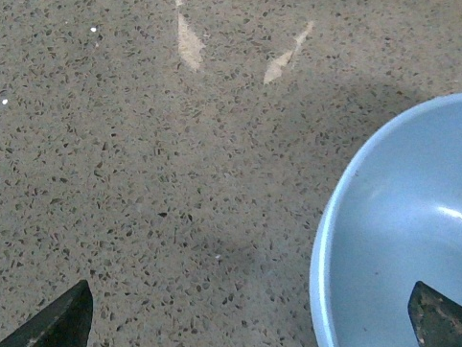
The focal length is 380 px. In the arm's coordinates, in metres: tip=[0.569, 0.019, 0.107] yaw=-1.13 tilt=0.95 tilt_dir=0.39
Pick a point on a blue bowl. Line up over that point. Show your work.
Blue bowl: at (422, 208)
Going straight down, the gripper lands at: (220, 326)
Error right in the image ≈ 0.088 m
Error up in the image ≈ 0.051 m
Image right, in the arm's axes = (cos(yaw), sin(yaw)) = (cos(-1.13), sin(-1.13)) = (0.427, -0.904)
Image up, in the arm's axes = (-sin(yaw), cos(yaw)) = (0.904, 0.427)
Move = error right * image right + error up * image up = 0.088 * (0.427, -0.904) + 0.051 * (0.904, 0.427) = (0.084, -0.058) m
Target = tip + move = (0.569, 0.019) + (0.084, -0.058) = (0.653, -0.039) m
Distance to move = sqrt(0.084^2 + (-0.058)^2) = 0.102 m
Lined up before the move (within 0.02 m)? 0.102 >= 0.02, so no
